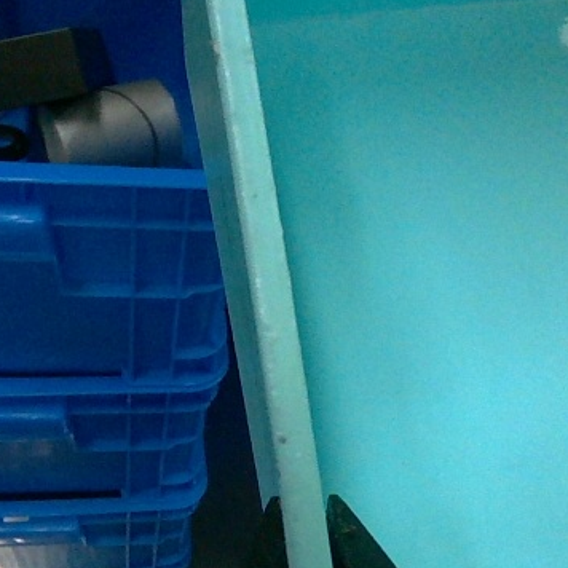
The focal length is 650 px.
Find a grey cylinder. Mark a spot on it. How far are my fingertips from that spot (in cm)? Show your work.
Where the fingertips would meet: at (302, 525), depth ≈ 10.0 cm
Grey cylinder: at (115, 125), depth ≈ 49.7 cm
Forward = object depth − fingertip depth = 49.7 − 10.0 = 39.7 cm
Right of the fingertips ≈ -11.0 cm
Down from the fingertips ≈ -21.9 cm
Straight-line distance = √(forward² + right² + down²) = √(39.7² + (-11.0)² + (-21.9)²) = 46.7 cm
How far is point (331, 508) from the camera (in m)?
0.088
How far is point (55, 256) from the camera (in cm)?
31.5
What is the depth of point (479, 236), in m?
0.173
